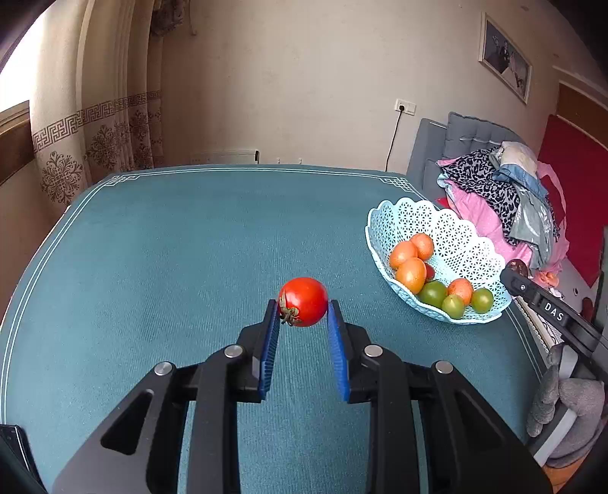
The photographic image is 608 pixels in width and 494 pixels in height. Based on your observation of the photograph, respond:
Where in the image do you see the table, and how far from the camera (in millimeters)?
(170,266), 244 millimeters

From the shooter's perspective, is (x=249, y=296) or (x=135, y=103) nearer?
(x=249, y=296)

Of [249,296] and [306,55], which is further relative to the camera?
[306,55]

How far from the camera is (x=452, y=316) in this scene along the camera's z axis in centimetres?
20.3

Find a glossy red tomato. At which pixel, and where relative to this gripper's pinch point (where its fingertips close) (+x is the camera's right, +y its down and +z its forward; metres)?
(304,302), offset (0.002, -0.008, -0.014)

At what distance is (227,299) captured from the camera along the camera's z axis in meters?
0.228

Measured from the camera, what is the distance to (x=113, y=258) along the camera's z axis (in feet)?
0.759

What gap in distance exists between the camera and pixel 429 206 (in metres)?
0.326

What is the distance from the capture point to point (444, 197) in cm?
138.5

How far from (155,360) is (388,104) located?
1706mm

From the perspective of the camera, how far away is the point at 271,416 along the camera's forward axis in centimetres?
14.9

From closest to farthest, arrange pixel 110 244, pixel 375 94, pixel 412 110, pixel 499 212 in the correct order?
1. pixel 110 244
2. pixel 499 212
3. pixel 375 94
4. pixel 412 110

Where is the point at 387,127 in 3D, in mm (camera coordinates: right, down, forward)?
(604, -849, 1392)

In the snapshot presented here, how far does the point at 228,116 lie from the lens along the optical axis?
3.775 feet

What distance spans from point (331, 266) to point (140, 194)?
0.358 metres

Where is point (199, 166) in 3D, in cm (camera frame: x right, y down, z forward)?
(-22.6, -18.4, 46.4)

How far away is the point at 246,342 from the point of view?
8.7cm

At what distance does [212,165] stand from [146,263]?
31.2 cm

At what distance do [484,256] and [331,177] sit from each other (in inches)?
13.79
